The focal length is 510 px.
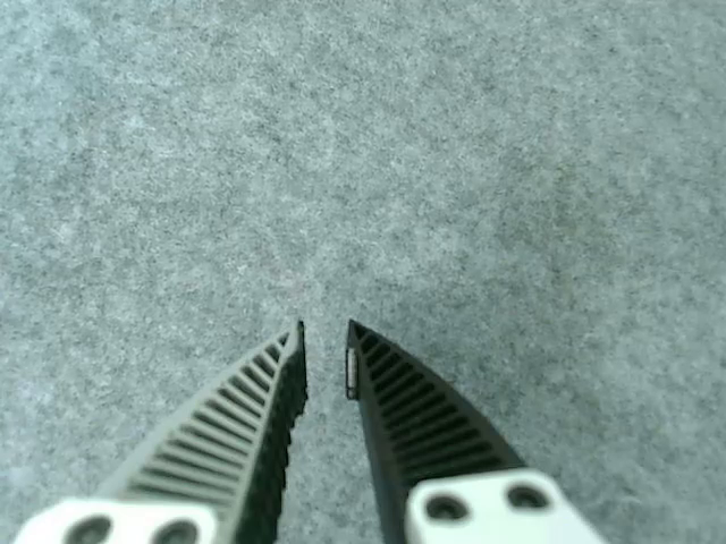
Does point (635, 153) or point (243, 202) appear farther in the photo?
point (635, 153)

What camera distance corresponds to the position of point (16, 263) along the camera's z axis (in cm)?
17.0

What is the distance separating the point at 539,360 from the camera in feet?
0.62

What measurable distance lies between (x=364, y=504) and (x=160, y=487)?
11.2 centimetres

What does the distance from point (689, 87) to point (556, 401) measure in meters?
0.15

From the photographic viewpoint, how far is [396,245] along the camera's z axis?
0.613 ft

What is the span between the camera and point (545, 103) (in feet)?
0.68

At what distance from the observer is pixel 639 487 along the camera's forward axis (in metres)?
0.19

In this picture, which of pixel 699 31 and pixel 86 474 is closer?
pixel 86 474

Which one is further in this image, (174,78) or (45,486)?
(174,78)

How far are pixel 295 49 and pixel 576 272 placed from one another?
0.450 feet

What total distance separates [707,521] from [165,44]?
0.27 meters

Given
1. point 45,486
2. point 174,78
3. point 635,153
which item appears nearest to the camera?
point 45,486

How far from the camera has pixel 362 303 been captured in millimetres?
181

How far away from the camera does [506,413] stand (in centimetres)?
18.3

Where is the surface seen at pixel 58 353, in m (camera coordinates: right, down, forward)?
(-0.099, 0.026, 0.168)

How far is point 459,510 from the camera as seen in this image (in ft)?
0.24

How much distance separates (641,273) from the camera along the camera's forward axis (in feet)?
0.67

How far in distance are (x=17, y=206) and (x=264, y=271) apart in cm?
8.5

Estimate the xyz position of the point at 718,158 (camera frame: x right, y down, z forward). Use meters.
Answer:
(0.150, -0.048, 0.215)

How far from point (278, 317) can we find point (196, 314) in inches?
1.09

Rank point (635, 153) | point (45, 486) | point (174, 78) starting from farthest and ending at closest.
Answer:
point (635, 153)
point (174, 78)
point (45, 486)

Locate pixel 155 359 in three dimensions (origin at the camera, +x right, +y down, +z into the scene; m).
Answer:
(-0.069, 0.029, 0.172)
